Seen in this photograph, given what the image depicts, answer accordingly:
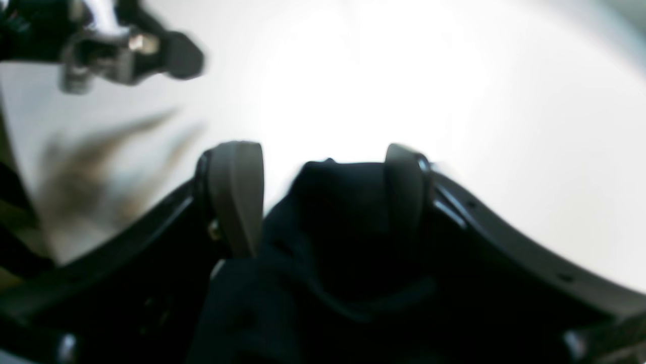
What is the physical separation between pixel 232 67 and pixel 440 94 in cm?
25.2

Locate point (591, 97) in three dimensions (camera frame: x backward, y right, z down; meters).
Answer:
(-0.319, 0.314, -0.099)

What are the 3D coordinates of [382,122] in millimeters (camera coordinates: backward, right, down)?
(-300, 63, -65)

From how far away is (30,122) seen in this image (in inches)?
11.73

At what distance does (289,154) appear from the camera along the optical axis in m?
0.280

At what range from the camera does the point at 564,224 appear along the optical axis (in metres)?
0.245

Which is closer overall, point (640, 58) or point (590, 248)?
point (590, 248)

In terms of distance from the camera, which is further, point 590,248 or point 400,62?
point 400,62

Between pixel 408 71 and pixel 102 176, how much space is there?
35.1 centimetres

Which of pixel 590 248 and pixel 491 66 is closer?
pixel 590 248

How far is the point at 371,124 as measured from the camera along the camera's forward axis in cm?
29.9

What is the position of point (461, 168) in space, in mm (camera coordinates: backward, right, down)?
(-272, 135, -14)

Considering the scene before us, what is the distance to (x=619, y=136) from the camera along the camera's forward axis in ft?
0.957

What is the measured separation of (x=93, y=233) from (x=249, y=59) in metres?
0.251

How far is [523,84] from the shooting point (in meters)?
0.328

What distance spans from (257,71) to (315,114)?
0.325 ft

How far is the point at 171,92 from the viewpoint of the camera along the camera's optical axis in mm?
320

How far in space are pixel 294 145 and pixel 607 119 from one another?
34.9cm

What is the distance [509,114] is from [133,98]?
0.424 m

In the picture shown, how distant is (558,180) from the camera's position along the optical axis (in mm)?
265

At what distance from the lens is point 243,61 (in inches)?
13.62
